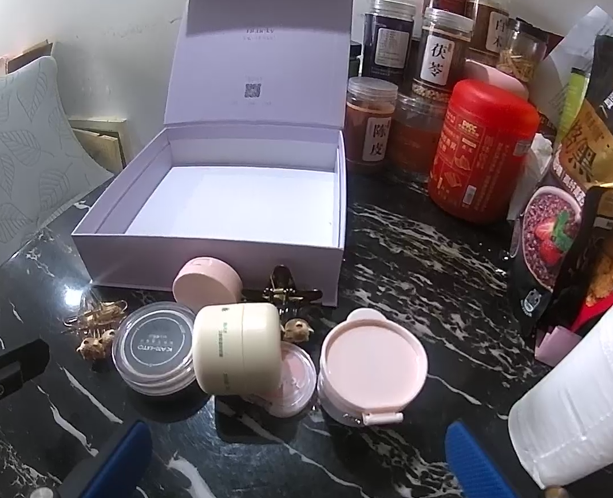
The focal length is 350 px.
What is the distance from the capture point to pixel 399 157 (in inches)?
16.87

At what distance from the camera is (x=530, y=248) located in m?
0.265

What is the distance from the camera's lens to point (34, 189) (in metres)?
0.717

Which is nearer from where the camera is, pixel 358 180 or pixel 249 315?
pixel 249 315

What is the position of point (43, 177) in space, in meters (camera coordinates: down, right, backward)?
(-0.231, -0.689, -0.739)

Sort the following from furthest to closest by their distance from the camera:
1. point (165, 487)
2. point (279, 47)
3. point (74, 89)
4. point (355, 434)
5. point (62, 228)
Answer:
point (74, 89)
point (279, 47)
point (62, 228)
point (355, 434)
point (165, 487)

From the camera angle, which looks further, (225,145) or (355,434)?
(225,145)

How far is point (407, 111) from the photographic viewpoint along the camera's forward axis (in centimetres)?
39.7

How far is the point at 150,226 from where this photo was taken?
340mm

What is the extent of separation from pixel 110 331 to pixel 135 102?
0.813 metres

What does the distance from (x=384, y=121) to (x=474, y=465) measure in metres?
0.384

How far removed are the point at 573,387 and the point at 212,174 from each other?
41.7cm

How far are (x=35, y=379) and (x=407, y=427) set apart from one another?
0.936ft

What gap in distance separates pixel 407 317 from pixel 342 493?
0.485 feet

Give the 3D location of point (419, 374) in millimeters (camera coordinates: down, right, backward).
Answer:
(64, 61, -171)

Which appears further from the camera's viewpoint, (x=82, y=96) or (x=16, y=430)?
(x=82, y=96)

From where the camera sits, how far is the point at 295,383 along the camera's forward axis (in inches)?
8.40

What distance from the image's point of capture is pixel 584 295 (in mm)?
218

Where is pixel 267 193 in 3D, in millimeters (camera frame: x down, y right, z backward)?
(-63, -43, -390)

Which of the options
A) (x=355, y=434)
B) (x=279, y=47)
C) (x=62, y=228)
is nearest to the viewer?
(x=355, y=434)

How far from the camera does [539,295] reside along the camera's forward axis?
254 mm

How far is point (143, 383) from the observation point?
0.188 m

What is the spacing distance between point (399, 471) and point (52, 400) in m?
0.252
